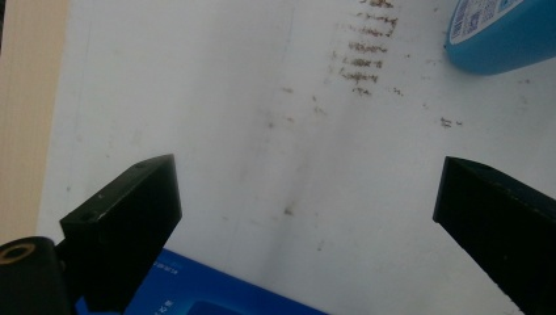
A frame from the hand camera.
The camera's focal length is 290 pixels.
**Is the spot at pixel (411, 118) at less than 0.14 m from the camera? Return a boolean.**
False

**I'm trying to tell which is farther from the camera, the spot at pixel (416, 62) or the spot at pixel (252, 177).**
The spot at pixel (252, 177).

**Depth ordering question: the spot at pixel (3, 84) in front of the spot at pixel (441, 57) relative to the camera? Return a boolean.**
False

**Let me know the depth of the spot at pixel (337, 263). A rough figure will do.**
0.25 m.

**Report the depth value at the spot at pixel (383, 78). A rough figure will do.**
0.22 m.

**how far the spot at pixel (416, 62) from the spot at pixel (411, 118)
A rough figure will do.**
0.04 m.

